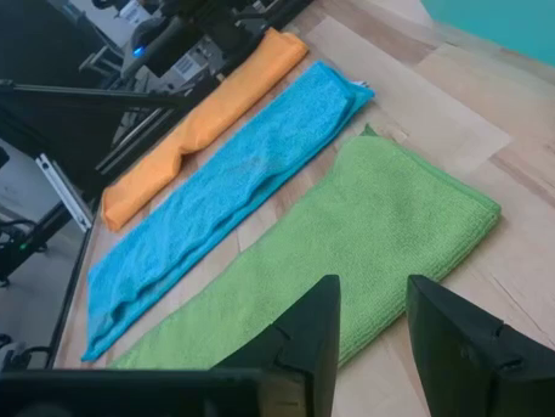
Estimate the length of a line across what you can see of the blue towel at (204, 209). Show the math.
Physical size ~ 39.1 cm
Endpoints: (88, 318), (345, 79)
Size in the image = sqrt((345 - 88)**2 + (318 - 79)**2) = 351 px
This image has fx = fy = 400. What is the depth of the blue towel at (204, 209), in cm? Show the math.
Distance from the camera = focal length * physical size / size in the image = 400 * 39.1 / 351 = 44.6 cm
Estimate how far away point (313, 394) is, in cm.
6.2
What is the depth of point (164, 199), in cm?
52.6
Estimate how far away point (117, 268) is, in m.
0.476
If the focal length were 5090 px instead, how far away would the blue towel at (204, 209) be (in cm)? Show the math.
Distance from the camera = focal length * physical size / size in the image = 5090 * 39.1 / 351 = 567.0 cm
